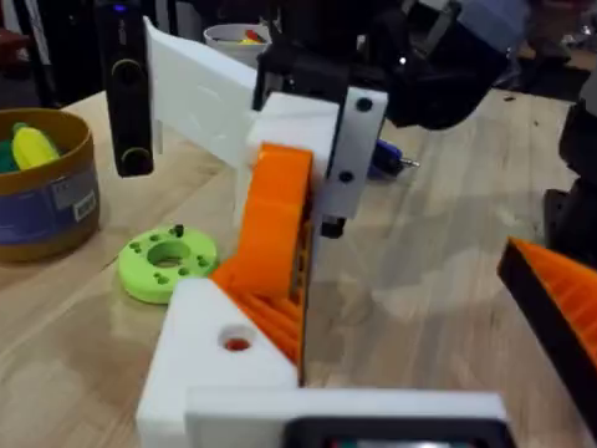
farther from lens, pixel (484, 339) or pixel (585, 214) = pixel (585, 214)
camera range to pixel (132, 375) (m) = 0.325
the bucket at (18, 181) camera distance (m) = 0.358
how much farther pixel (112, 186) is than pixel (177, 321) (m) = 0.380
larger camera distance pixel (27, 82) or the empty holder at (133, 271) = pixel (27, 82)
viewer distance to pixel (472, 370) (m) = 0.348
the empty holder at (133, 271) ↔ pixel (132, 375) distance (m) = 0.092
